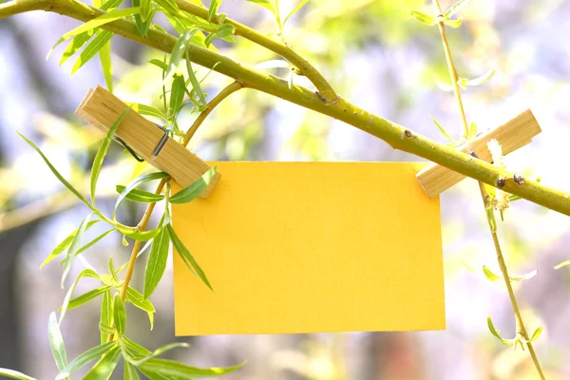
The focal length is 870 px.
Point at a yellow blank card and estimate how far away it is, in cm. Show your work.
Location: (312, 250)
Endpoints: (175, 257), (441, 244)
Span in pixels = √((441 − 175)² + (257 − 244)²) = 266 px
Actual span ≈ 13.1 cm
Depth = focal length × actual span / span in pixels = 870 × 13.1 / 266 = 42.8 cm
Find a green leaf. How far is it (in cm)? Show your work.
Location: (104, 153)
Endpoints: (91, 201), (128, 107)
Span in pixels = √((128 − 91)² + (201 − 107)²) = 101 px
Actual span ≈ 4.3 cm
Depth = focal length × actual span / span in pixels = 870 × 4.3 / 101 = 37.0 cm
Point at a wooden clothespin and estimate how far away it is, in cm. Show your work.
Location: (143, 138)
Endpoints: (85, 98), (214, 185)
Span in pixels = √((214 − 85)² + (185 − 98)²) = 156 px
Actual span ≈ 7.0 cm
Depth = focal length × actual span / span in pixels = 870 × 7.0 / 156 = 39.0 cm
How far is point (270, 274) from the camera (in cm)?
42.6
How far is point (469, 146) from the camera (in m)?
0.43
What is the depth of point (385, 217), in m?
0.44
